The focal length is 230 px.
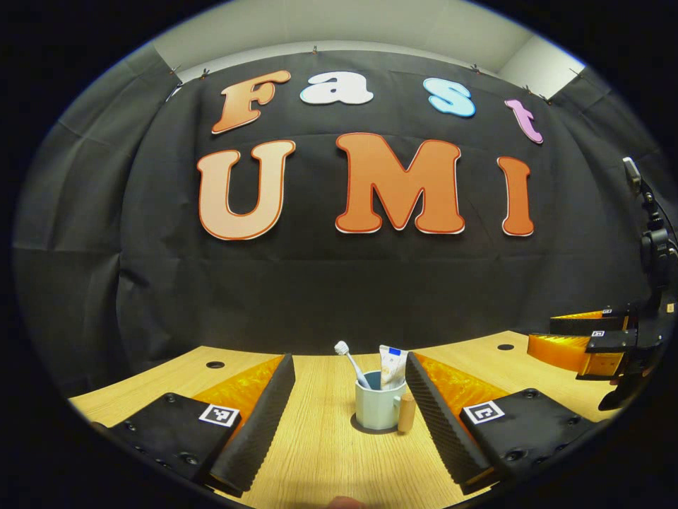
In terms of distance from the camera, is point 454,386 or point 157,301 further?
point 157,301

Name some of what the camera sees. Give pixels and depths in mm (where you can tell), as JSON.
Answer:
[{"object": "table", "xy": [318, 452]}, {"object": "dark round coaster", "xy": [359, 427], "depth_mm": 273}, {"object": "light wooden handle", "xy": [406, 413]}]

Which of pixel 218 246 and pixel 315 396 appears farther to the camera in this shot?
pixel 218 246

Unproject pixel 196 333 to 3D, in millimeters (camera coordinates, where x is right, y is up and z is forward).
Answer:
(-488, -298, 616)

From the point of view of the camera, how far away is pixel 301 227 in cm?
61.7

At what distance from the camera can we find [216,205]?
1.998 ft

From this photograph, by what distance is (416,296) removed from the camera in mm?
613

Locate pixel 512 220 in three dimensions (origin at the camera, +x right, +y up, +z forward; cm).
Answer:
(59.1, 13.9, 60.1)

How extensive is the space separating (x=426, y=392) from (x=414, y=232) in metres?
0.58

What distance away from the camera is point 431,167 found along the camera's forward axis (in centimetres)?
61.0

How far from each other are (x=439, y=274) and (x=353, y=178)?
0.40 metres

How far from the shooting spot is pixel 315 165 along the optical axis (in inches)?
24.33

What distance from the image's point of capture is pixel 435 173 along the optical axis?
0.61 meters

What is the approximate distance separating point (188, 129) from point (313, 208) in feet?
2.17

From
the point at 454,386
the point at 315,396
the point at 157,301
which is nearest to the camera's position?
the point at 454,386

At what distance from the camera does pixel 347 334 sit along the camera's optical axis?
2.019 feet

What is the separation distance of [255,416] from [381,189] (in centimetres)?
62.9

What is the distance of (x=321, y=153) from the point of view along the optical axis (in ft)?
2.03
